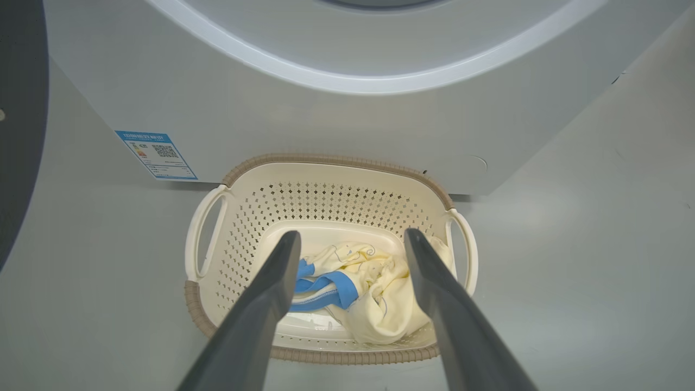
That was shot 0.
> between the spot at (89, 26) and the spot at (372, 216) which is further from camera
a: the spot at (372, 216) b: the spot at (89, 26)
a
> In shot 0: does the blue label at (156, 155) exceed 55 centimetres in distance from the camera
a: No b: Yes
a
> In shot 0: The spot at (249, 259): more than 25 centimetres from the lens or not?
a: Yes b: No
a
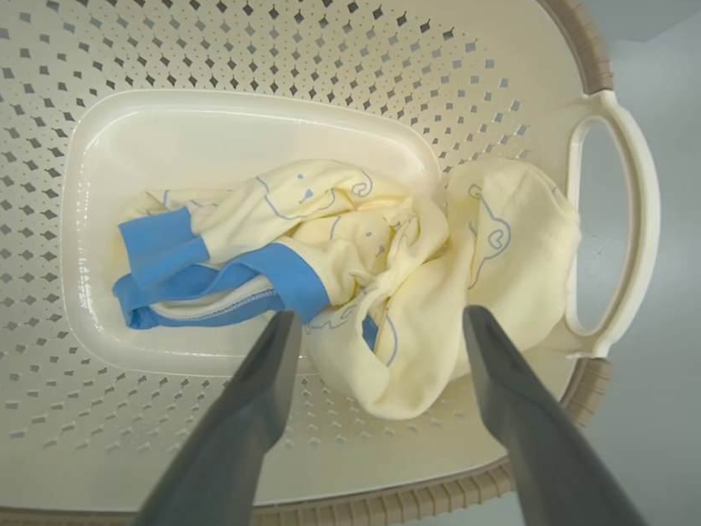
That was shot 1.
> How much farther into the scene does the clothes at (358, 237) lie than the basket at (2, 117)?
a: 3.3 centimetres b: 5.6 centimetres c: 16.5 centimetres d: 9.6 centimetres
b
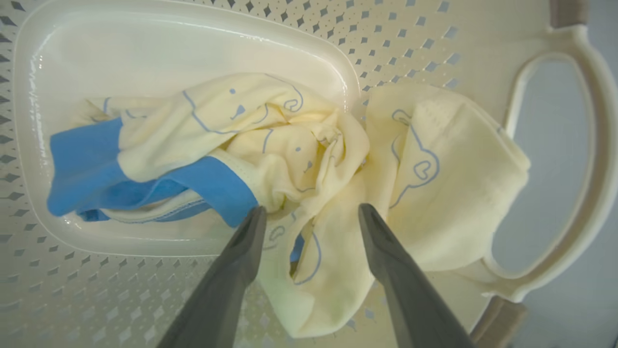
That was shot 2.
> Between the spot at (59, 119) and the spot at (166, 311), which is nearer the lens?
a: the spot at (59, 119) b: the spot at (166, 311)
a
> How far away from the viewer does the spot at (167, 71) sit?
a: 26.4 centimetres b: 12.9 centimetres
b
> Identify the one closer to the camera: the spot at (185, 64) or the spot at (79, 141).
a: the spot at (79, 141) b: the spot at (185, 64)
a
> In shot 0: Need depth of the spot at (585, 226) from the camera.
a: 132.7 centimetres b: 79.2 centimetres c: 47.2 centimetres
c
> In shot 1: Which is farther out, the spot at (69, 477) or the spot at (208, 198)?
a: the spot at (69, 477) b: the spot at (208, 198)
b
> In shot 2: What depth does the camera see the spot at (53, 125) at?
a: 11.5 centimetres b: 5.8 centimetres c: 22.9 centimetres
a
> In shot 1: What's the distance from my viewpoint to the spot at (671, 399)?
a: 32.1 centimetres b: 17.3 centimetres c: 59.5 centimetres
a
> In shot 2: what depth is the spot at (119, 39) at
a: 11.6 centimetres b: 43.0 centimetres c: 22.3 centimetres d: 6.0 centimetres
a
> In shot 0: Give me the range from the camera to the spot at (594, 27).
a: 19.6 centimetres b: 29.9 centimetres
a
